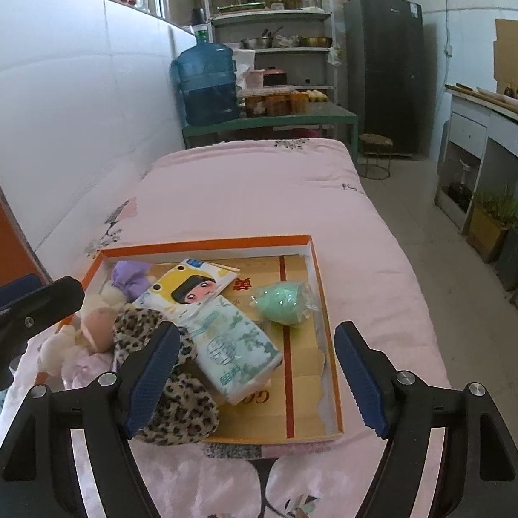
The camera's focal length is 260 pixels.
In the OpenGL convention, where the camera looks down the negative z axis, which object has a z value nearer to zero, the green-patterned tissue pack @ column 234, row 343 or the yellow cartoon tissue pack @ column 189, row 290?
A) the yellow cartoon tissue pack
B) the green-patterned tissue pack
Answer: B
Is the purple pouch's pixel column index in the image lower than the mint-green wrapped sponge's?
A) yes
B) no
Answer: A
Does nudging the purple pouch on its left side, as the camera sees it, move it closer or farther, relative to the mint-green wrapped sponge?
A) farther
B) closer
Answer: B
